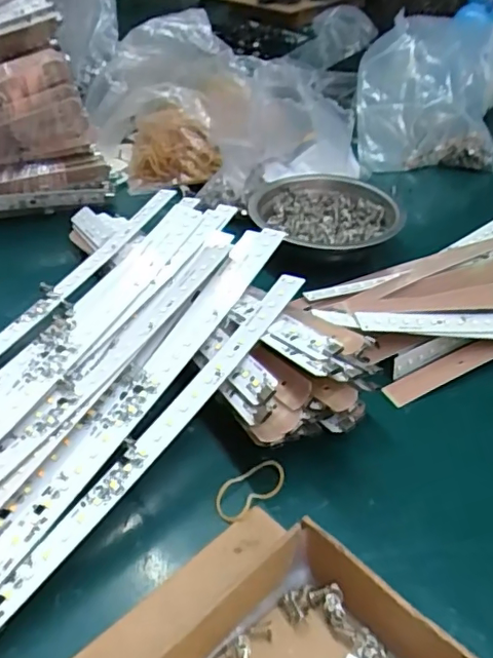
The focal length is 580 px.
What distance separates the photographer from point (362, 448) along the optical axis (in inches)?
12.96

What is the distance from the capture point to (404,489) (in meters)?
0.311

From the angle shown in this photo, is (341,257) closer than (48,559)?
No

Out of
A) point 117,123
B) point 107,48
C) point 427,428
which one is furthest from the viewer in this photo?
point 107,48

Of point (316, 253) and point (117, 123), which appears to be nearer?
point (316, 253)

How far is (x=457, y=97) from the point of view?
0.608 meters

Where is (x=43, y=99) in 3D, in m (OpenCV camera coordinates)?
(-0.164, -0.186, 0.463)

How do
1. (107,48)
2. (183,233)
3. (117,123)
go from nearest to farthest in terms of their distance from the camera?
1. (183,233)
2. (117,123)
3. (107,48)

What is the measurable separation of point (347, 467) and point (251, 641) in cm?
10.5

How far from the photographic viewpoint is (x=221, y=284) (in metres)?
0.359

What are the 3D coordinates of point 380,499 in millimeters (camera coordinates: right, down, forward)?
(70, 89, 305)

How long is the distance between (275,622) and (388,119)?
0.530 metres

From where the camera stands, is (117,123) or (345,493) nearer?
(345,493)

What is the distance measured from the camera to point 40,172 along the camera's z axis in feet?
1.670

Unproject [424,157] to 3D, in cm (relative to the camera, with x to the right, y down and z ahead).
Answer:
(19.5, -18.8, 62.3)

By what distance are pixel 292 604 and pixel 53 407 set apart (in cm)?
15.9

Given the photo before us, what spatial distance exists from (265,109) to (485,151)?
262 mm

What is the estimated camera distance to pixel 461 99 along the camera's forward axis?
611 millimetres

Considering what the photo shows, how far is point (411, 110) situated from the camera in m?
0.615

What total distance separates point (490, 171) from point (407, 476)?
16.83 inches

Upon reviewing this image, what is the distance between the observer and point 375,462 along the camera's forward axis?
1.060 feet

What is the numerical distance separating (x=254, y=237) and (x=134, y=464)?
6.74 inches

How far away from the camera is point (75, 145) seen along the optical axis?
0.507 m
